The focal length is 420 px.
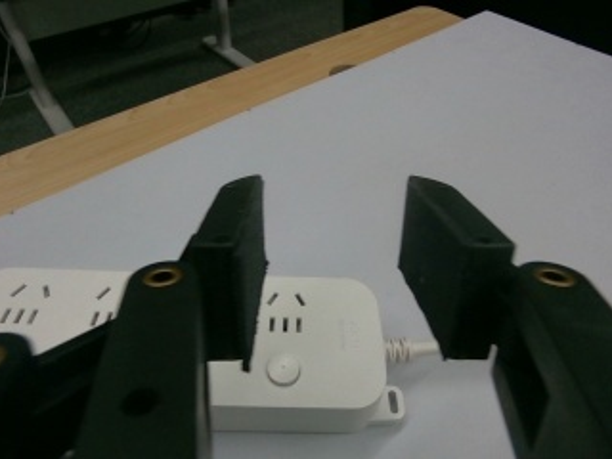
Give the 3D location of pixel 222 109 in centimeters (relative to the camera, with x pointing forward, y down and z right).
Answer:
(41.3, -12.0, -8.3)

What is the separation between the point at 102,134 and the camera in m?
0.38

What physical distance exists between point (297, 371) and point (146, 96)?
1737 millimetres

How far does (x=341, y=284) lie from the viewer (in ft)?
0.70

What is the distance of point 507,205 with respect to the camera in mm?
306

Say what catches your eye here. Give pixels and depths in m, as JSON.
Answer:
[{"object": "round button", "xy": [282, 370], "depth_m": 0.181}]

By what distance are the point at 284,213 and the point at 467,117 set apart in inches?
8.32

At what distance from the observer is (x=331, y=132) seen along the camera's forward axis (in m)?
0.36

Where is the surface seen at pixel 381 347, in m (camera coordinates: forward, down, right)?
(0.191, 0.054, 0.035)

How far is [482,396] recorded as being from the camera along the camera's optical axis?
0.687ft

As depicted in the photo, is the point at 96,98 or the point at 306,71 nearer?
the point at 306,71

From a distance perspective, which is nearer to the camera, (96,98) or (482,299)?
(482,299)

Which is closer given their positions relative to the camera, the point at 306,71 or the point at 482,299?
the point at 482,299

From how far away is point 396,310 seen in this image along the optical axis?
0.794 feet

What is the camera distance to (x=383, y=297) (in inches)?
9.75

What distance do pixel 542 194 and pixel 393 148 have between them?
4.72 inches

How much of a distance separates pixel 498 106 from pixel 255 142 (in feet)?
0.79

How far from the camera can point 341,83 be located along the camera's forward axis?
0.42 metres
